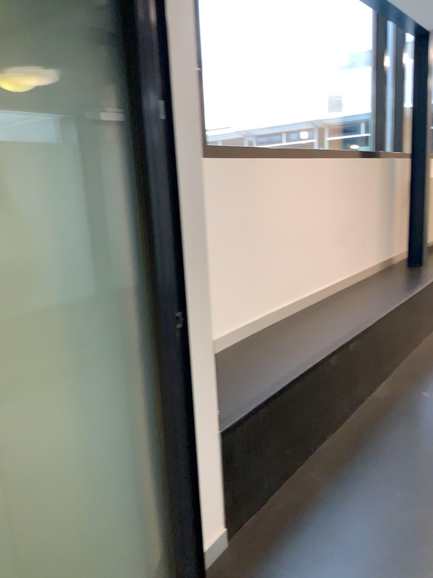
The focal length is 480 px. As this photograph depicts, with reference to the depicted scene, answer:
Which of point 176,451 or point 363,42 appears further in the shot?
point 363,42

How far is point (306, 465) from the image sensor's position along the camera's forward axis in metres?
2.40

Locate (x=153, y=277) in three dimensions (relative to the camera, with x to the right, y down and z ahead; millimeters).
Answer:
(-172, -14, 1327)

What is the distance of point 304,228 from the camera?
11.4 feet

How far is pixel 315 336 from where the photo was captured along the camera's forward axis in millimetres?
2893

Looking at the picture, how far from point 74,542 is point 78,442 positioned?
0.93 ft

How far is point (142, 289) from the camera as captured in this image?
1.33 m

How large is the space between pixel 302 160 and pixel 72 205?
2405mm

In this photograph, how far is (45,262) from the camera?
1.19 metres

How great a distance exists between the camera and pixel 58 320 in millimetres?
1236

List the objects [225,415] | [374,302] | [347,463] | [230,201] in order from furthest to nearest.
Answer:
1. [374,302]
2. [230,201]
3. [347,463]
4. [225,415]

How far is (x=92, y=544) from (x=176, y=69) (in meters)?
1.44

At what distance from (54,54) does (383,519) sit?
6.75ft

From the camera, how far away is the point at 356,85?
14.7 feet

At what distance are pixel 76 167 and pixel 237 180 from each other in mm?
1600

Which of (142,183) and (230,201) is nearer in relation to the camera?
(142,183)

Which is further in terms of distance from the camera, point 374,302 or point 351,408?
point 374,302

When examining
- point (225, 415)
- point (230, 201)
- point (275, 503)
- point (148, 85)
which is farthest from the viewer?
point (230, 201)

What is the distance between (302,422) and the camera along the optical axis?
8.02 ft

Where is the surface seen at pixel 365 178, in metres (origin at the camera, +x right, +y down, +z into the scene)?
(1.34, -0.93, 4.29)

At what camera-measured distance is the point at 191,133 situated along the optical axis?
159 cm

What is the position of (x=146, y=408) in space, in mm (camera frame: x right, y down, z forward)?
(-211, 386, 1469)

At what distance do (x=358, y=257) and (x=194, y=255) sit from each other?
298 centimetres
